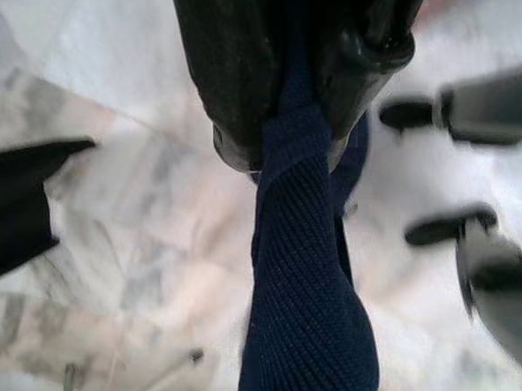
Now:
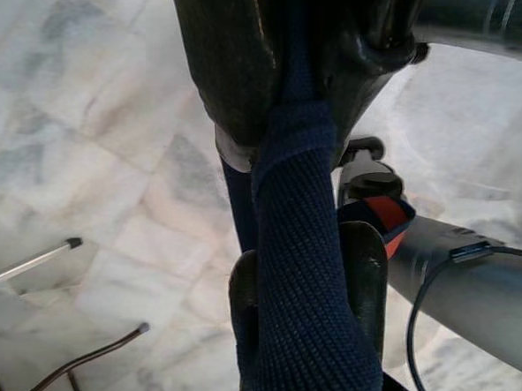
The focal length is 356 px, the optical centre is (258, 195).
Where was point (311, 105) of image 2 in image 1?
on the gripper
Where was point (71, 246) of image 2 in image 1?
[194, 360]
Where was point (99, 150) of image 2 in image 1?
[208, 265]
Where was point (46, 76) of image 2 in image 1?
[159, 211]
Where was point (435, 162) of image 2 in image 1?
out of view
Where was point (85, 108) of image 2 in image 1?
[192, 230]
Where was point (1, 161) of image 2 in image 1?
[130, 288]
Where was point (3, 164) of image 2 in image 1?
[131, 291]
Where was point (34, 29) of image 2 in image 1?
[147, 176]
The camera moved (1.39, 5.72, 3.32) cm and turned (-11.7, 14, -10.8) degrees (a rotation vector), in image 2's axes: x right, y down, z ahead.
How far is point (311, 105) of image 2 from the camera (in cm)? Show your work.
In image 1: it moves with the camera, so can't triangulate
Depth by eye: about 6.2 cm
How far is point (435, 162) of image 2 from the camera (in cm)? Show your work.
In image 1: out of view, so can't triangulate
Depth by eye: about 85.4 cm
